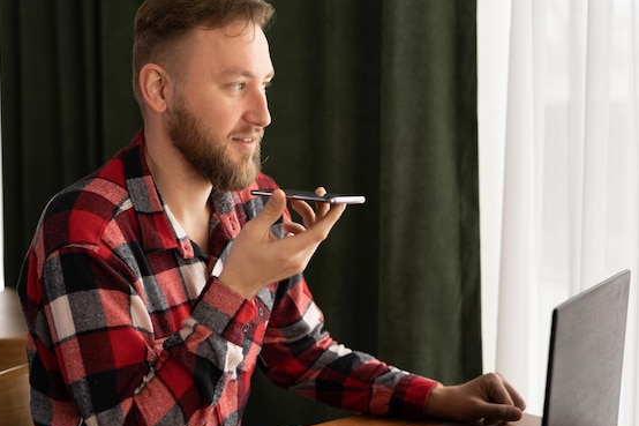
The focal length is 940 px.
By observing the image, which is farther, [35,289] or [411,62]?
[411,62]

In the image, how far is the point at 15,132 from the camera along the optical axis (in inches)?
133

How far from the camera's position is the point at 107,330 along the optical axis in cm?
134

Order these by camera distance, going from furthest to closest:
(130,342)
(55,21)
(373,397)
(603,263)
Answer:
(55,21) > (603,263) > (373,397) > (130,342)

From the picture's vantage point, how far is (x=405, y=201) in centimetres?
228

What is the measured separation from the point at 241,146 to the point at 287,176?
1.03 m

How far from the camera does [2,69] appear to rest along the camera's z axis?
3.36 meters

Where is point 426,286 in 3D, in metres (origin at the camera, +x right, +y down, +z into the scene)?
(0.26, 0.18, 2.27)

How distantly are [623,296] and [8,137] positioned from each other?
8.60 ft

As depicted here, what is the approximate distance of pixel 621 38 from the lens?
1.96 metres

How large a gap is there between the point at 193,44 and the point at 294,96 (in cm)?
104

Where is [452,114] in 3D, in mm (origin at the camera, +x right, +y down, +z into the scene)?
(317, -233, 2241)

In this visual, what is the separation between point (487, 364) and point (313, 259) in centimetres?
58

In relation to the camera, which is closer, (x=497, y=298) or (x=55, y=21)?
(x=497, y=298)

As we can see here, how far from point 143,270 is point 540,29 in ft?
3.61

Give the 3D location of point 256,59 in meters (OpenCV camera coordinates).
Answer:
(-0.10, -0.26, 1.56)

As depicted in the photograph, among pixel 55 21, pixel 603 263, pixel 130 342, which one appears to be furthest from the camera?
pixel 55 21

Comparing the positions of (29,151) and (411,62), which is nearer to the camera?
(411,62)

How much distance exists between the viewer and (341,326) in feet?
8.28

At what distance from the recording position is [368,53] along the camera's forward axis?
2.43 metres

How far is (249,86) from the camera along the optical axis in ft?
5.14

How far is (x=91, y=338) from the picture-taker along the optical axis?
1.34m

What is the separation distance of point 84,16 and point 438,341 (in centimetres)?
163
